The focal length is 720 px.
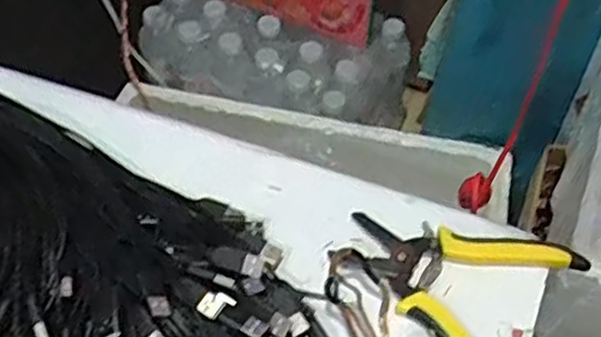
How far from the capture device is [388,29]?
101.7cm

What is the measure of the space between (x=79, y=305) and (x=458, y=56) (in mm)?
531

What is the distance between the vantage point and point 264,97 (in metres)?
1.028

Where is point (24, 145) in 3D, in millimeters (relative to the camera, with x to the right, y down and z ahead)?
(-176, -14, 485)

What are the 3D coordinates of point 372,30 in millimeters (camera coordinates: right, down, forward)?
(101, -193, 1007)

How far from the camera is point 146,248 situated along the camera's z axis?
0.447 metres

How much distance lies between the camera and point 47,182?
0.468m

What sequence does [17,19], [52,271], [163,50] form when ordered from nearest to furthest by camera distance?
[52,271], [17,19], [163,50]

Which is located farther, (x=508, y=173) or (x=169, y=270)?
(x=508, y=173)

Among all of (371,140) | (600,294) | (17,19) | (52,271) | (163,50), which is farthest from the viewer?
(163,50)

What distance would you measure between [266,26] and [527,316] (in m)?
0.683

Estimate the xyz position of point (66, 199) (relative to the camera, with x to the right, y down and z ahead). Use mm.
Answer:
(-144, 20, 462)

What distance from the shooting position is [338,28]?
3.230 ft

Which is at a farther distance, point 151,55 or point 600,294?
point 151,55

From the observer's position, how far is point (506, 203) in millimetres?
859

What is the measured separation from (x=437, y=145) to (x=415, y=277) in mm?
458

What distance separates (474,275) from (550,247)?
5.4 cm

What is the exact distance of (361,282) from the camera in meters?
0.468

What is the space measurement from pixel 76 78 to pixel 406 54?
451mm

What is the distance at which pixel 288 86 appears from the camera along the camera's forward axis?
0.997m

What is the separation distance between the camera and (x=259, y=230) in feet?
1.598

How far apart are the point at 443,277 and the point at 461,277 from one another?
13 mm

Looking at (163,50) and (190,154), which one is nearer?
(190,154)
